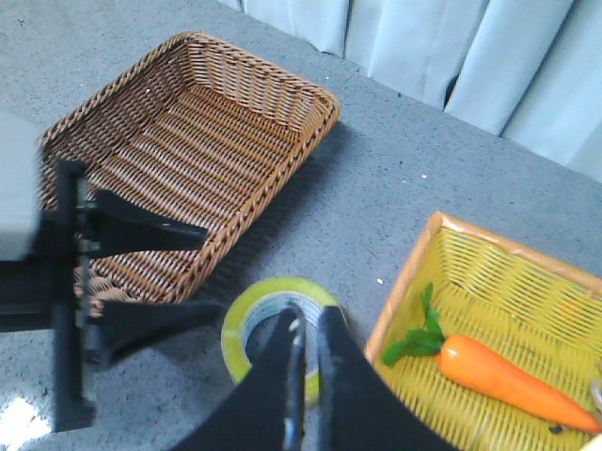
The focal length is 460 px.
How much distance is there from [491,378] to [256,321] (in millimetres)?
206

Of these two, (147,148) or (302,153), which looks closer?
(302,153)

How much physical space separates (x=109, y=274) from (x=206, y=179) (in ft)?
0.475

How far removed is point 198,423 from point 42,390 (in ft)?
0.461

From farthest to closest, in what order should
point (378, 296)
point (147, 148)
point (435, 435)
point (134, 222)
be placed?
1. point (147, 148)
2. point (378, 296)
3. point (134, 222)
4. point (435, 435)

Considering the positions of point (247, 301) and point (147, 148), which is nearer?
point (247, 301)

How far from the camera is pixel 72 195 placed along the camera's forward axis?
27.1 cm

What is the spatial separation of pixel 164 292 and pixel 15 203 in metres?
0.272

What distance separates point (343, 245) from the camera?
49.9 cm

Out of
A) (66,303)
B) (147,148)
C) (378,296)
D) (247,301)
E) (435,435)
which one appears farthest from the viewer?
(147,148)

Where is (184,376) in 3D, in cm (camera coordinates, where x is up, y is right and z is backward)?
(-14.5, -10.8, -41.8)

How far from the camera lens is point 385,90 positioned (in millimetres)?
634

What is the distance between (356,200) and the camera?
0.533 metres

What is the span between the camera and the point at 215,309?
0.274 meters

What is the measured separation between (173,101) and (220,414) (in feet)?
1.851

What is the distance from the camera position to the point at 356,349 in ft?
0.291

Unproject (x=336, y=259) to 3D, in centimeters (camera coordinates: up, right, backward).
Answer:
(-4.7, 3.4, -49.0)

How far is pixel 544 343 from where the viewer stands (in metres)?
0.438

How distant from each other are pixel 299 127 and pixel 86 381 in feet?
1.288

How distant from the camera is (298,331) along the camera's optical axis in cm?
9.7

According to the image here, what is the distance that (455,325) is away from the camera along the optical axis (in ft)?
1.447

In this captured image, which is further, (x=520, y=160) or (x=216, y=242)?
(x=520, y=160)

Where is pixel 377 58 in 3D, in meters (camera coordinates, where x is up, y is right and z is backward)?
(0.206, 0.096, -0.606)
